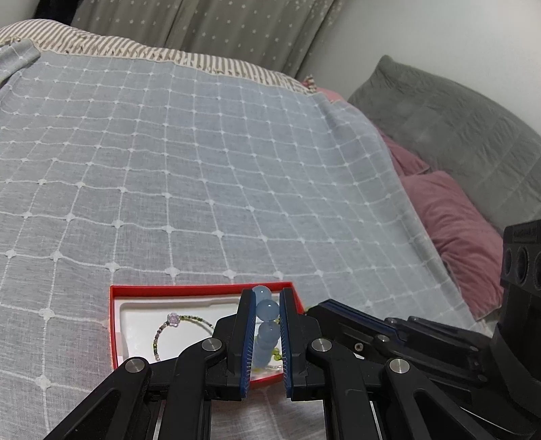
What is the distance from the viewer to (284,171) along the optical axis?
59.8 centimetres

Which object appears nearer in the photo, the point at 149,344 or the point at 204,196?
the point at 149,344

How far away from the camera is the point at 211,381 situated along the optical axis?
6.4 cm

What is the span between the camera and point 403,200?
591 millimetres

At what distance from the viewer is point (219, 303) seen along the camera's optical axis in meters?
0.22

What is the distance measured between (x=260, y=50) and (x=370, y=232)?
7.024 ft

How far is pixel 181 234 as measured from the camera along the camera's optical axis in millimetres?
318

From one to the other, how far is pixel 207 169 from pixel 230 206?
0.386 feet

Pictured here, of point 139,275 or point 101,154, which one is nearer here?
point 139,275

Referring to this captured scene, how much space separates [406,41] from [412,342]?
1.83 meters

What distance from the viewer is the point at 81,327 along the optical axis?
0.557 ft

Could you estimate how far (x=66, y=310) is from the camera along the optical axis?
0.17 meters

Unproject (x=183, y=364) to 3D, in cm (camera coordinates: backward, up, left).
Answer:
(-6.8, -4.5, 2.9)

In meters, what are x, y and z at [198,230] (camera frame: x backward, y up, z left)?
(-0.338, -0.005, 0.102)

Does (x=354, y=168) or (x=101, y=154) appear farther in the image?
(x=354, y=168)

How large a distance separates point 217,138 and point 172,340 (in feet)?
1.67

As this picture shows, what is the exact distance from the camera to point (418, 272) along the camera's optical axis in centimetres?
48.5

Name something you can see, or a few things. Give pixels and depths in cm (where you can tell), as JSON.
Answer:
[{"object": "thin beaded bracelet", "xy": [173, 320]}, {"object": "blue bead bracelet", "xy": [265, 325]}, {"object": "red box", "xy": [200, 290], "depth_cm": 21.2}, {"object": "bed", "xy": [203, 169], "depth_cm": 46.9}, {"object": "white tray", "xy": [142, 314], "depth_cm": 18.2}]
